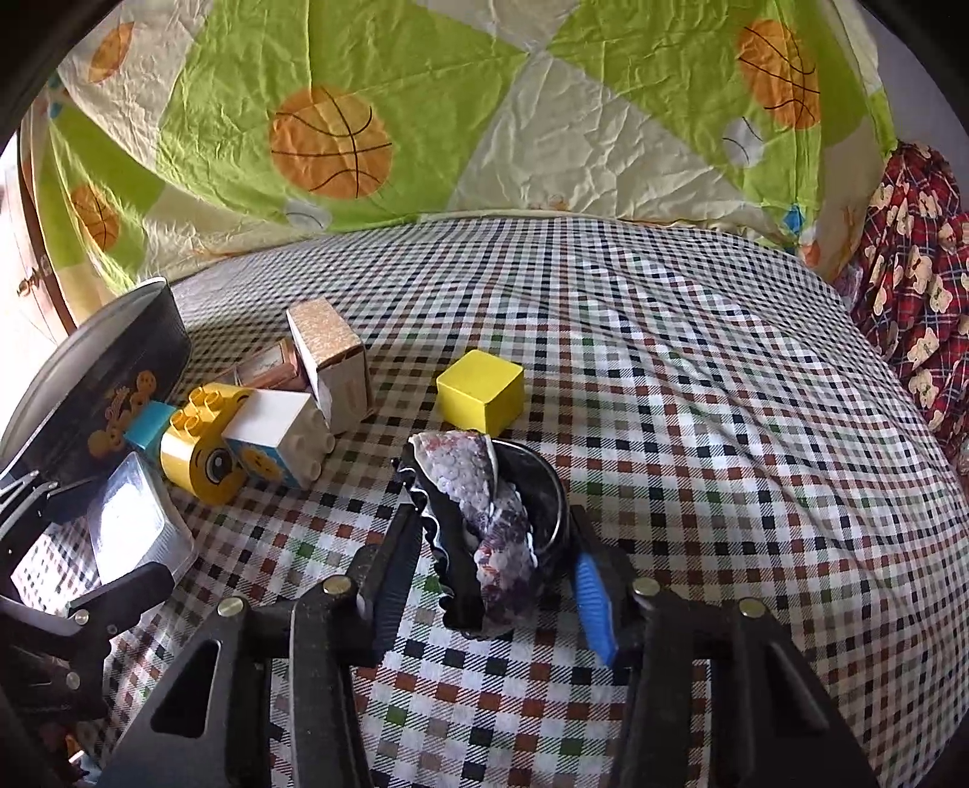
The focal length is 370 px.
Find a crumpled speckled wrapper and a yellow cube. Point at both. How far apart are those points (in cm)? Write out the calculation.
Crumpled speckled wrapper: pixel (485, 485), depth ≈ 10.9 cm
Yellow cube: pixel (482, 391), depth ≈ 15.5 cm
Difference across the image ≈ 3.1 cm
Depth difference = 15.5 - 10.9 = 4.6 cm
Total distance = √(difference across the image² + depth difference²) = √(3.1² + 4.6²) = 5.5 cm
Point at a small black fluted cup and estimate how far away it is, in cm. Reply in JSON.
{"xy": [452, 546], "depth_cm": 10.0}
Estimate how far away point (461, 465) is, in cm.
11.4
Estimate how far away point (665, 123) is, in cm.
28.0
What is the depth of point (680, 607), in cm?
6.6
